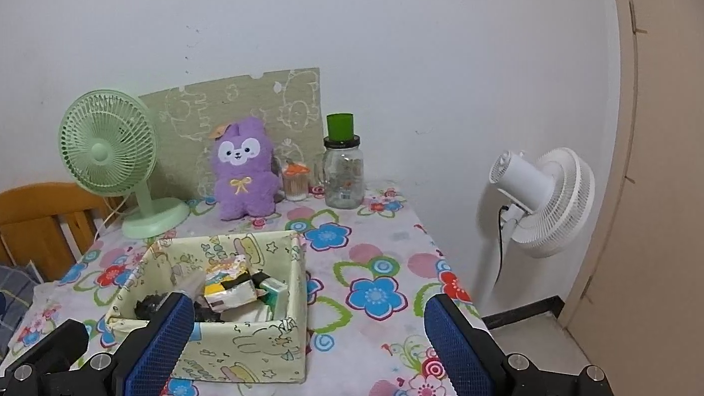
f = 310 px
Input: Knock the white fan into the purple plush toy: which way does the purple plush toy go on camera, right or left?
Output: left
Input: Panning which way, right or left, would carry the white fan out of view before it ever reaches the centre?
Output: left
